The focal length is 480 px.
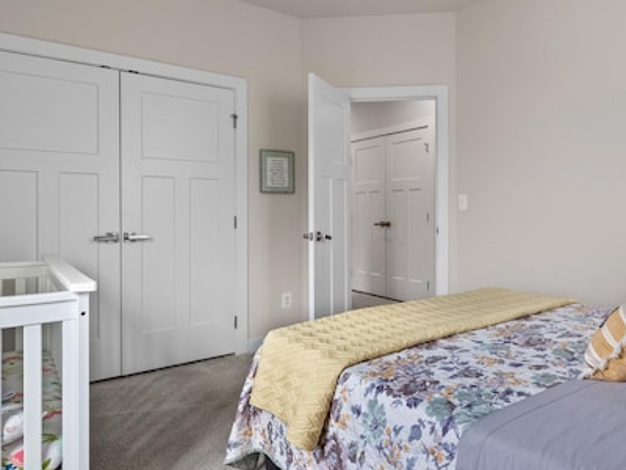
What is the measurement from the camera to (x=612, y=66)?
2.51 meters

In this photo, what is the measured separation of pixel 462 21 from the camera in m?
3.48

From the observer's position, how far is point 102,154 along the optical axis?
125 inches

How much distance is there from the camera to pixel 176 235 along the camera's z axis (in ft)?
11.2

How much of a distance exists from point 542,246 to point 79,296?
256cm

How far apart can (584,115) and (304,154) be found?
6.72 feet

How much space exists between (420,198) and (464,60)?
6.20 feet

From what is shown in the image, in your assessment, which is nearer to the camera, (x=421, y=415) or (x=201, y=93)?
(x=421, y=415)

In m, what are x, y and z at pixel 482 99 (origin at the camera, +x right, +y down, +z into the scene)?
(1.22, -0.96, 3.34)

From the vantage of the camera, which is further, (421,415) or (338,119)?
(338,119)

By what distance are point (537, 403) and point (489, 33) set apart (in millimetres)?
2907

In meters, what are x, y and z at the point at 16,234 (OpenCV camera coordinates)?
(-1.61, 0.00, 2.96)

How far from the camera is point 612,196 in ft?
8.29

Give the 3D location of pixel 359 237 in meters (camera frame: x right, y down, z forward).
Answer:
(0.61, 0.03, 6.16)

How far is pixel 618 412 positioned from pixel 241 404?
50.9 inches

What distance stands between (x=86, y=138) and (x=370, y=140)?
137 inches

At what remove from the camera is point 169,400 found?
282 centimetres

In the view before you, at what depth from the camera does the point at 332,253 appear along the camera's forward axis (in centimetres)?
350

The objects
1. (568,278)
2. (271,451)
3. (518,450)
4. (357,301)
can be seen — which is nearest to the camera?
(518,450)

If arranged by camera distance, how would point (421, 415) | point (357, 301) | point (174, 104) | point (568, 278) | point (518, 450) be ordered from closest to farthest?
point (518, 450) < point (421, 415) < point (568, 278) < point (174, 104) < point (357, 301)

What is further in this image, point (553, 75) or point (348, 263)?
point (348, 263)

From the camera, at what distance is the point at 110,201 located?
3.20 meters

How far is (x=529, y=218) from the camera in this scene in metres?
3.02
